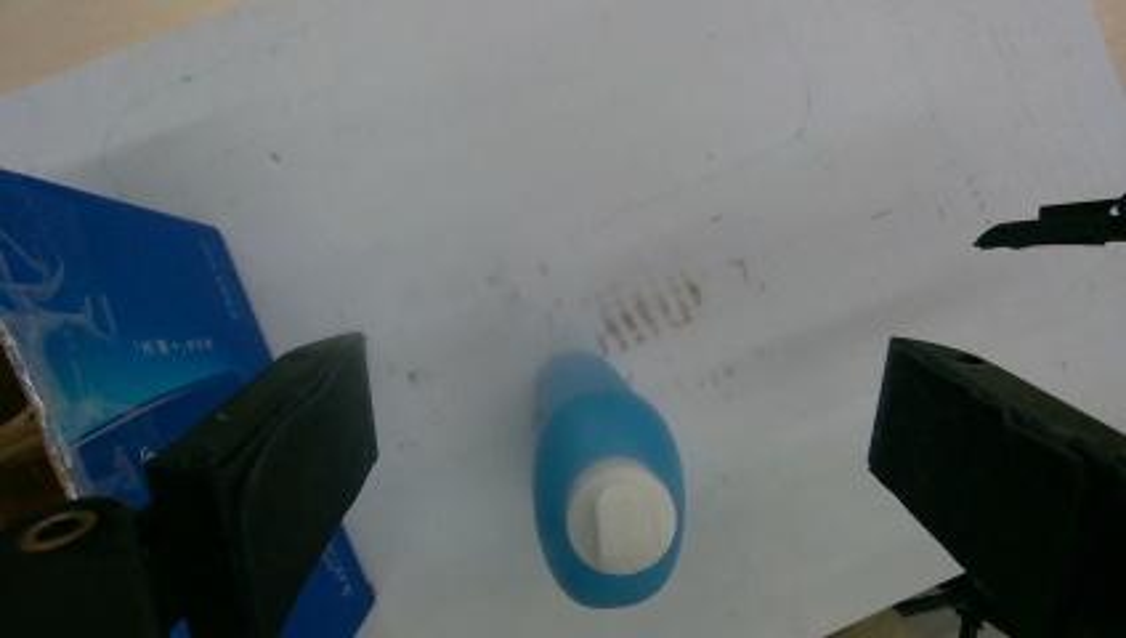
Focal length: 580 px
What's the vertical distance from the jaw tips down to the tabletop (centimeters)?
24.5

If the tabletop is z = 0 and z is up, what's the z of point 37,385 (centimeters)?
16.7

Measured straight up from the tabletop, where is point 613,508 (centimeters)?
19.0

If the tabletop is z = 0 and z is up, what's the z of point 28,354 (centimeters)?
16.5

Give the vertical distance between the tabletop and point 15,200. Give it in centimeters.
14.3

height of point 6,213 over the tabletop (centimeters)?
15.0

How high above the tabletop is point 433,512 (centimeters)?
0.0

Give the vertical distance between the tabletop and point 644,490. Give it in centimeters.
19.0

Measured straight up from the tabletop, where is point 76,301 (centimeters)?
13.6

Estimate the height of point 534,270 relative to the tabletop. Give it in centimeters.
0.0

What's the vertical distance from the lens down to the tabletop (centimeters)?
35.8

